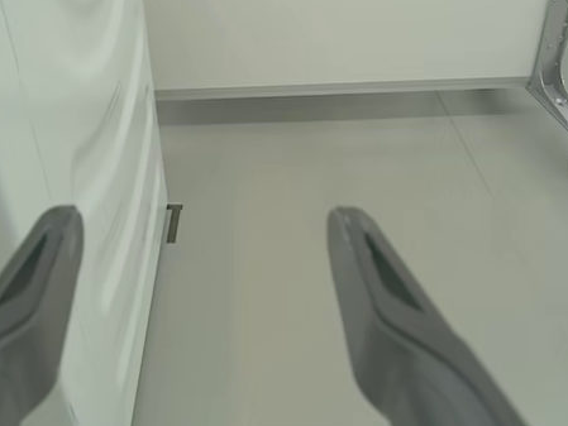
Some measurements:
Is point (214, 44) farther from the camera than point (124, 195), or is it the other way around?
(A) point (214, 44)
(B) point (124, 195)
(A)
What's the extra depth of point (189, 97) beyond point (43, 322)?
(A) 0.96 metres
(B) 0.55 metres
(A)
Looking at this photo, what's the depth of point (101, 371)?
(A) 0.48 metres
(B) 0.31 metres
(A)
Could you estimate how far point (284, 226) is from the camera?
(A) 1.84 metres
(B) 0.89 metres
(B)
